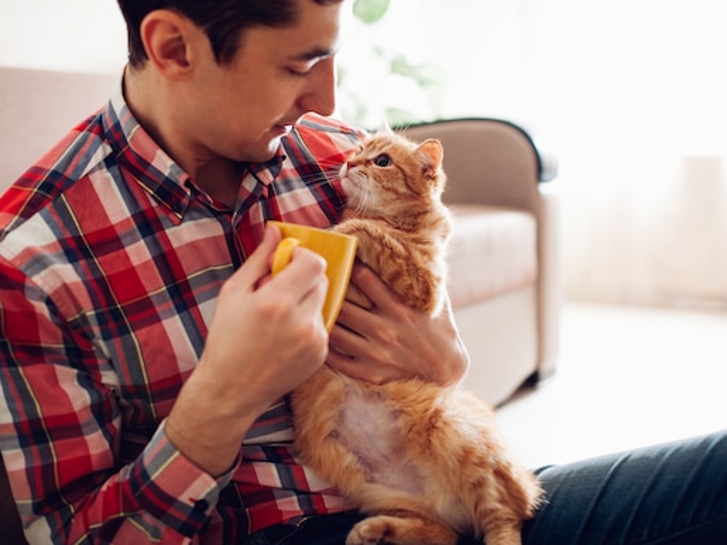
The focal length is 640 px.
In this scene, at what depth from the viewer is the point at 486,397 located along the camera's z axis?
2.00 meters

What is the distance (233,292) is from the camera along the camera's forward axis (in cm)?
62

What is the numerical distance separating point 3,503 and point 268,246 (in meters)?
0.58

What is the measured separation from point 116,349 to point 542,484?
57 cm

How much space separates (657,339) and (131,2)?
2.50m

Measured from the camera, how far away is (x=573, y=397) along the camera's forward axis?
216cm

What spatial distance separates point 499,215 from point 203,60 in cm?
148

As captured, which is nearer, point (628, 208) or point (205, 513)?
point (205, 513)

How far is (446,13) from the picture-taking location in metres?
3.58

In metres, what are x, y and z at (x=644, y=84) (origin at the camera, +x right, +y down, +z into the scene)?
(1.29, -0.87, 3.01)

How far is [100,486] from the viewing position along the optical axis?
681 mm

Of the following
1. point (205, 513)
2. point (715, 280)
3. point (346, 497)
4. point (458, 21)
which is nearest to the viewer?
point (205, 513)

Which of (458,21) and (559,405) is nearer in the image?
(559,405)

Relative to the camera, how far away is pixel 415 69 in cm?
309

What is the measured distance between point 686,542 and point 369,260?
554mm

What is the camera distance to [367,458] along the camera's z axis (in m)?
0.91

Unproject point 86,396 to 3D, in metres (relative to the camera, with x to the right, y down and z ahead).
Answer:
(-0.30, 0.13, 0.68)

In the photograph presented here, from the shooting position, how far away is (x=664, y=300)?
3.15 metres

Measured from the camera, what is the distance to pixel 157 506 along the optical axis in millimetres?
645

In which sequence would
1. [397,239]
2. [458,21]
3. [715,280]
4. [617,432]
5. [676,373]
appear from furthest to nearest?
[458,21], [715,280], [676,373], [617,432], [397,239]

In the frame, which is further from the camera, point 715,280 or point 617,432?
point 715,280

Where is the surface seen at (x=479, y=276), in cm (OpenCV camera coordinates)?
(34, 1, 192)

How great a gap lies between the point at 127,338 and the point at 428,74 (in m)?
2.65
